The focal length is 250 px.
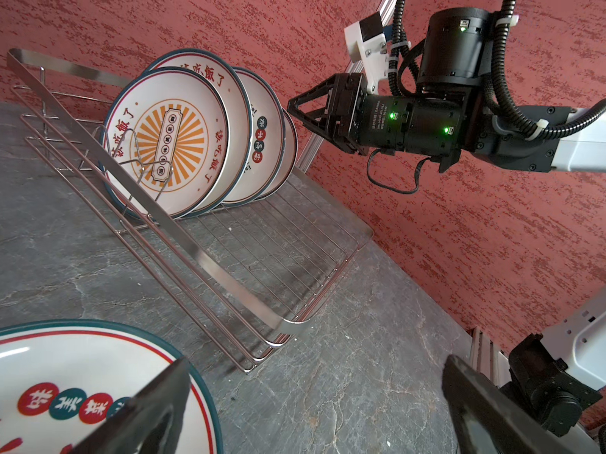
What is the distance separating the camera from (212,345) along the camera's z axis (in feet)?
0.88

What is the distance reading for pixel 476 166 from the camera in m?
0.65

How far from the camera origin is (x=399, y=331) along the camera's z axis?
1.521 ft

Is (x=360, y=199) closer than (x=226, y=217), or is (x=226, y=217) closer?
(x=226, y=217)

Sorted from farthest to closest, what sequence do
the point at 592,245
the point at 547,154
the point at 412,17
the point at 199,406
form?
1. the point at 412,17
2. the point at 592,245
3. the point at 547,154
4. the point at 199,406

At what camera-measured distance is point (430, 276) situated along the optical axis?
28.75 inches

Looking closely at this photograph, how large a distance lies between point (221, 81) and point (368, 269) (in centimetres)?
44.7

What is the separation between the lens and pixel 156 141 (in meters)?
0.34

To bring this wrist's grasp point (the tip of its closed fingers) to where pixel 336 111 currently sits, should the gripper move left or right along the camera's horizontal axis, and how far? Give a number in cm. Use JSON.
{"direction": "right", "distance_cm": 3.4}

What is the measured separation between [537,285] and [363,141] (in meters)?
0.61

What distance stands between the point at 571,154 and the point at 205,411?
0.38m

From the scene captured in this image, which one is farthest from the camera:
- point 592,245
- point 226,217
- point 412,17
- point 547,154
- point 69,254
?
point 412,17

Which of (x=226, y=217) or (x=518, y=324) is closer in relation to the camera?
(x=226, y=217)

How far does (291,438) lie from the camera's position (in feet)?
0.79

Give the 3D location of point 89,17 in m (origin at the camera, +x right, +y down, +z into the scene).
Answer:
(-0.322, -0.297, 0.402)

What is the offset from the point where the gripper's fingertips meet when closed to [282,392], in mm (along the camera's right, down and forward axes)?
(-25, 111, 174)

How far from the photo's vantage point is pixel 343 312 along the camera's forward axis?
0.42 meters

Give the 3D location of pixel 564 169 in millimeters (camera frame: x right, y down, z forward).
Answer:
(254, -52, 233)

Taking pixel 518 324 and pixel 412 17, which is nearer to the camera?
pixel 518 324

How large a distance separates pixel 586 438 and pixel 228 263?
818 millimetres

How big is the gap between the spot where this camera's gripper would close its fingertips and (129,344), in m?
0.19

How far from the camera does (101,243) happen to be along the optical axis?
29.4 cm

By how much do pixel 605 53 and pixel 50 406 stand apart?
971 mm

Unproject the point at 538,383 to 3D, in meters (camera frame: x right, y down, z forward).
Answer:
(0.302, 0.187, 0.311)

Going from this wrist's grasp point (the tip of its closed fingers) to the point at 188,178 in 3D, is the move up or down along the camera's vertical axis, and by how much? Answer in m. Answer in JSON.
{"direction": "up", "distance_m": 0.107}

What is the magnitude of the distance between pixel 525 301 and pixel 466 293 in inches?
4.95

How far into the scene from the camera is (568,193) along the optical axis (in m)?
0.54
